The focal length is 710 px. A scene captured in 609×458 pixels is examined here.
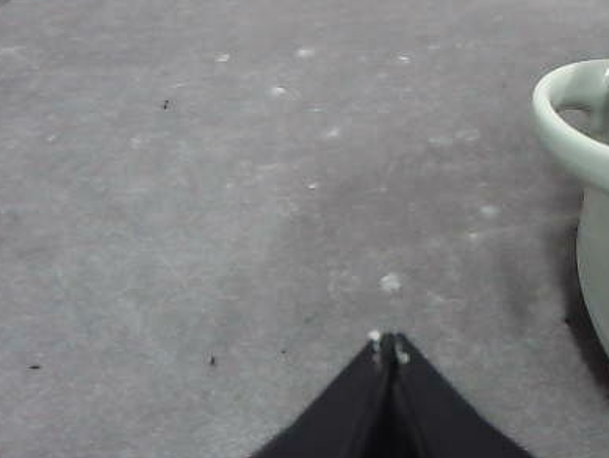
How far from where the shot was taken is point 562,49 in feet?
1.703

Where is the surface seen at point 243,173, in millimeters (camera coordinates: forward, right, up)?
(417, -35, 32)

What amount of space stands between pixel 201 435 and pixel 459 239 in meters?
0.153

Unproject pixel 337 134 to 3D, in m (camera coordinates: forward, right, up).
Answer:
(0.446, 0.021, 0.060)

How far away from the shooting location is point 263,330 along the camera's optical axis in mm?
306

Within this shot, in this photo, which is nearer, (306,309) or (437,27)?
(306,309)

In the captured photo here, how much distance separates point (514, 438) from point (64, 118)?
0.378m

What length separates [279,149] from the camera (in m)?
0.436

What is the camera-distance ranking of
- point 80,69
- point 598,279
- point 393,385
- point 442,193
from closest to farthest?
point 393,385 < point 598,279 < point 442,193 < point 80,69

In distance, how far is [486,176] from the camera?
0.385 meters

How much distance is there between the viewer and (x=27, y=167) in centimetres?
44.9

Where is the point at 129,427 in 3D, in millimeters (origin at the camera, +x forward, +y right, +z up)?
(273, -64, -73)

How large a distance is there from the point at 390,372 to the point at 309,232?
24.9cm

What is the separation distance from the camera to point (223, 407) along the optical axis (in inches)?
10.82

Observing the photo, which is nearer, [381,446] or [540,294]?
[381,446]

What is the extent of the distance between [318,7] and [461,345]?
0.448m

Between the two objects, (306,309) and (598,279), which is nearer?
(598,279)

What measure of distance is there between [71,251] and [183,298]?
76mm

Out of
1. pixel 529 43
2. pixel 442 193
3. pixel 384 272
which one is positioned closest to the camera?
pixel 384 272

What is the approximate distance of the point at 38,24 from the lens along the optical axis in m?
0.675

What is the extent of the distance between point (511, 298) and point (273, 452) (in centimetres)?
23.2

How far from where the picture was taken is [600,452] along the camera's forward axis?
0.235 meters

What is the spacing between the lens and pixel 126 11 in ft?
2.249
